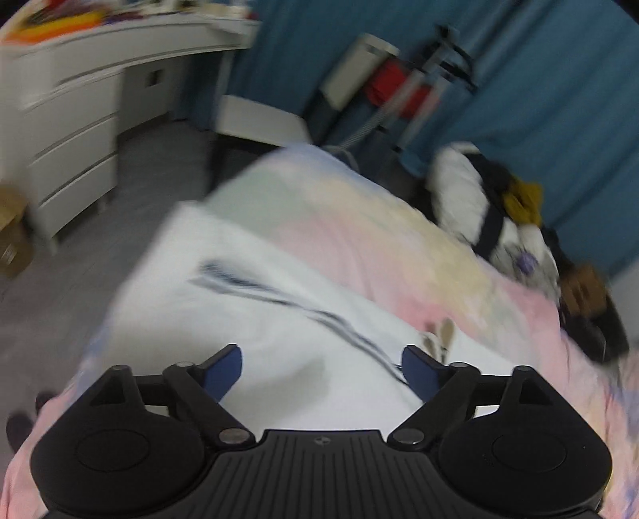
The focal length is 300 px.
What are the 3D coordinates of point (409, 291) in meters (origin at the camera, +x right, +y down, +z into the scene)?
(0.147, 0.024, 0.506)

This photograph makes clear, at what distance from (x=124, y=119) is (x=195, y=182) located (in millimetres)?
650

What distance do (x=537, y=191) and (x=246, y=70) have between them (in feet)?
5.74

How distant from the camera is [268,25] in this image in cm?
121.2

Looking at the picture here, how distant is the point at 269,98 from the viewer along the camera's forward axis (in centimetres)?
153.9

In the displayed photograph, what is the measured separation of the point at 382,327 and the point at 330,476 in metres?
0.35

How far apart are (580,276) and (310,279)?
188.3 cm

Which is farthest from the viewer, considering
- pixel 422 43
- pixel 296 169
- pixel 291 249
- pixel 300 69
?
pixel 300 69

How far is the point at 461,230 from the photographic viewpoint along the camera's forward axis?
1075 millimetres

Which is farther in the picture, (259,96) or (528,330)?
(259,96)

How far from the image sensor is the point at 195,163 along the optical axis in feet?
5.01

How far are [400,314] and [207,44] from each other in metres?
1.40

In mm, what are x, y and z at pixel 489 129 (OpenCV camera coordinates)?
(897, -803, 1310)

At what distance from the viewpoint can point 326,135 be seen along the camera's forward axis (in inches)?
46.36

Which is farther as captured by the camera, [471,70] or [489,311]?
[471,70]

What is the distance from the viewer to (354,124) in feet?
4.85

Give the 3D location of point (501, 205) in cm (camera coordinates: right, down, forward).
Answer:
(79.0, -32.4, 115.4)

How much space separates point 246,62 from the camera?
54.96 inches

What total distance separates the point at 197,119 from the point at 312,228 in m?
1.82

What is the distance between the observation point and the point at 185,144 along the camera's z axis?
159.7cm

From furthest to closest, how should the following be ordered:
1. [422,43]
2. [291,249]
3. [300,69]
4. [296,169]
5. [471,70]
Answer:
[300,69]
[422,43]
[471,70]
[296,169]
[291,249]

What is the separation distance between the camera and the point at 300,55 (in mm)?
1314
